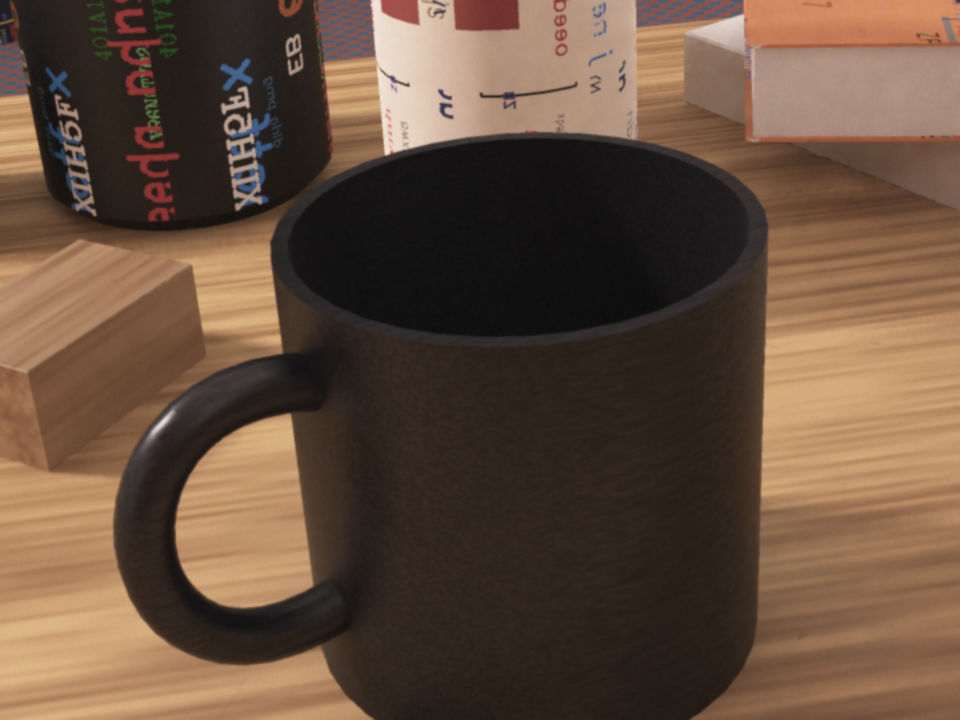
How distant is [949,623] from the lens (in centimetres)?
32.2

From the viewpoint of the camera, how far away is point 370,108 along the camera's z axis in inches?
22.62

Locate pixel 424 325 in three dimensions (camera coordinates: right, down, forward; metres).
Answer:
(-0.011, -0.007, 0.341)

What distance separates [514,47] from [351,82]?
0.673ft

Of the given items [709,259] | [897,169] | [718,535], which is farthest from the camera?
[897,169]

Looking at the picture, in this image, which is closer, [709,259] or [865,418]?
[709,259]

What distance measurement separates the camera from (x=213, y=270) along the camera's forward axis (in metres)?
0.47

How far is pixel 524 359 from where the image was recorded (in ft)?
0.84

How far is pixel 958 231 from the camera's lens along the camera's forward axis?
18.41 inches

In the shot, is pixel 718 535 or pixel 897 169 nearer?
pixel 718 535

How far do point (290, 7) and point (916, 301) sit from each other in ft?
0.63

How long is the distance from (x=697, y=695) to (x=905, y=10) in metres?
0.24

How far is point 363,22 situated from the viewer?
10.562 ft

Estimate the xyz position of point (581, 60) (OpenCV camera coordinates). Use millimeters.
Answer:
(24, -72, 408)

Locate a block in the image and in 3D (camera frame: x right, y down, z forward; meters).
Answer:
(89, 345), at (-0.089, -0.003, 0.390)

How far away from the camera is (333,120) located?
56.7 cm

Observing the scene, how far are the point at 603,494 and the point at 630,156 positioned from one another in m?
0.08

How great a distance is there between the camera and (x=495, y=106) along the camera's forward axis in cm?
40.8
